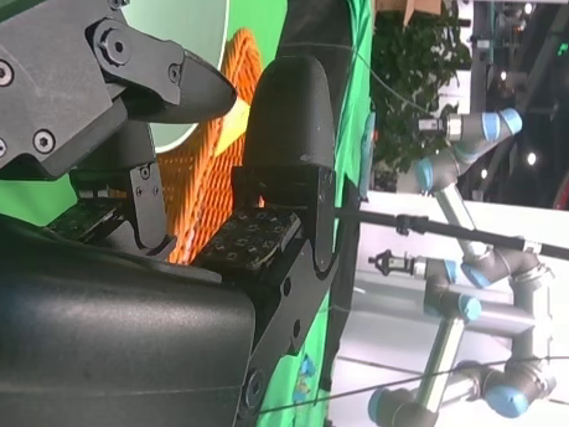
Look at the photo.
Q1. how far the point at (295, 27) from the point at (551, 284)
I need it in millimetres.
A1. approx. 1234 millimetres

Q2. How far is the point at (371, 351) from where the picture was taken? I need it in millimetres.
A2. approx. 2036 millimetres

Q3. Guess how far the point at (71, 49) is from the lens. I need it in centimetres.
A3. approx. 10 centimetres

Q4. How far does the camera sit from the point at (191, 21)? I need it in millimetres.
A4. approx. 313 millimetres

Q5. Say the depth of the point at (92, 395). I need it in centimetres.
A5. approx. 8 centimetres

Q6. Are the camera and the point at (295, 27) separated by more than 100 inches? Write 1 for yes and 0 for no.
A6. 0

